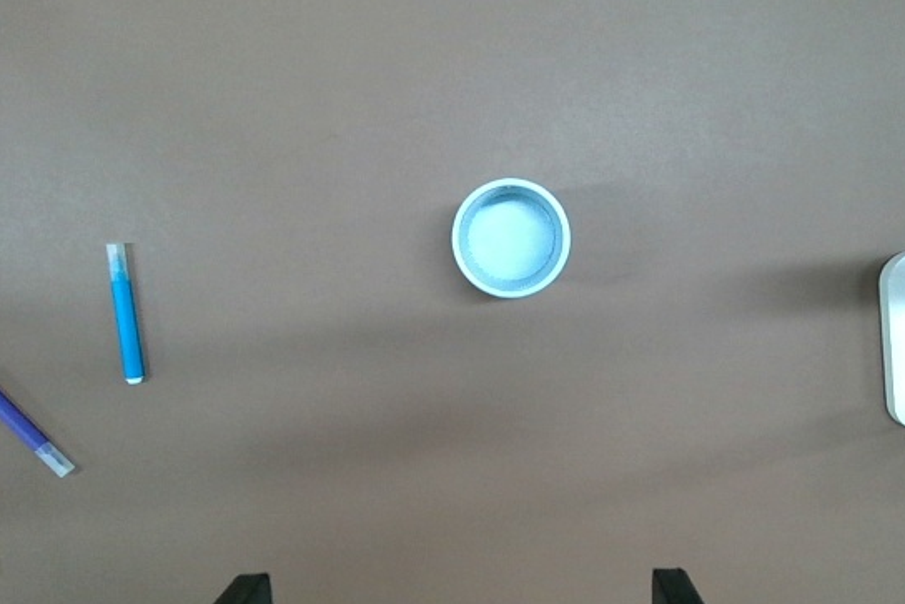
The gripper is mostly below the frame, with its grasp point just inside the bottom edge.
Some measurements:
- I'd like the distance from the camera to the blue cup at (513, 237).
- Roughly 56.2 cm
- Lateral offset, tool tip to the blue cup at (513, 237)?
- Right 2.1 cm
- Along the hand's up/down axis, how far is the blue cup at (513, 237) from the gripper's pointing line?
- Up 10.8 cm
